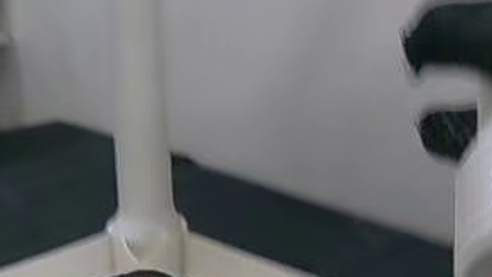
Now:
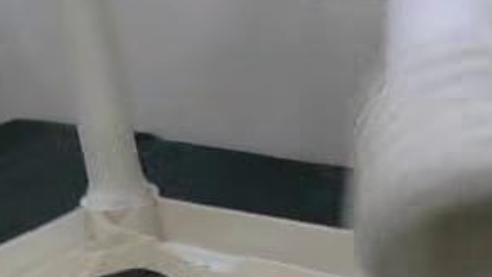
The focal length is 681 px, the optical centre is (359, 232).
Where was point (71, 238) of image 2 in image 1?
[92, 266]
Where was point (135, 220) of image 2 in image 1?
[159, 256]
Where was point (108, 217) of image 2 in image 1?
[132, 247]
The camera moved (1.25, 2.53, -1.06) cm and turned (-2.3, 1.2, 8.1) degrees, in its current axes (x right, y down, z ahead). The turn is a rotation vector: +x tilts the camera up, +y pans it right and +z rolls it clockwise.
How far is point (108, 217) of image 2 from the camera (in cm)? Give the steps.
Match in image 1: (132, 247)
Lens distortion: small
Corrected for the turn = (132, 247) rotated by (2.3, -1.2, -8.1) degrees = (119, 253)
Shift in y = 253 - 217 = 36 px
Pixels from centre = 253 - 232 = 21 px
Depth = (focal length * move down - pixels from centre * move ahead) / shift = (681 * 2.53 - 21 * (-1.06)) / 36 = (1722.93 - (-22.26)) / 36 = 1745.19 / 36 = 48.5 cm
